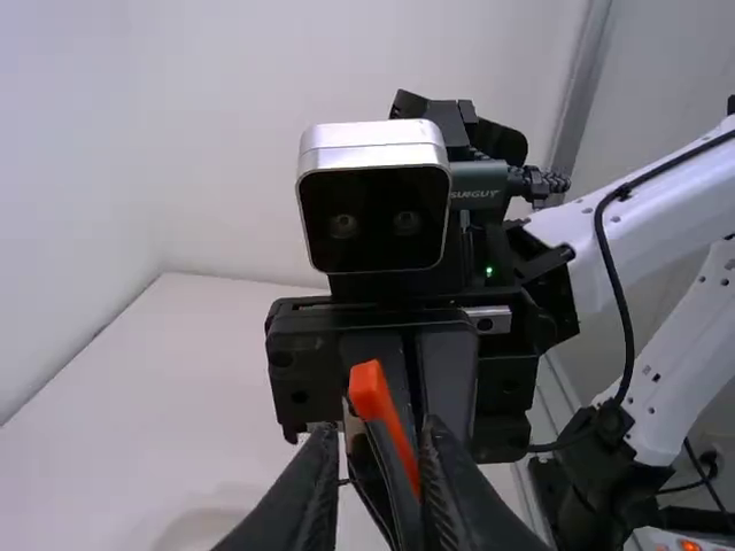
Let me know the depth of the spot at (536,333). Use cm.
Around 17.3 cm
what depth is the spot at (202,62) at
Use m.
Around 0.789 m
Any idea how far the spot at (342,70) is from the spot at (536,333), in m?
Around 0.738 m
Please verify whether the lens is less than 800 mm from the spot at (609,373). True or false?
False
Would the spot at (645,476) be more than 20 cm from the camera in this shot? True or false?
True
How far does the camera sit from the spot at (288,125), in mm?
Around 836 mm
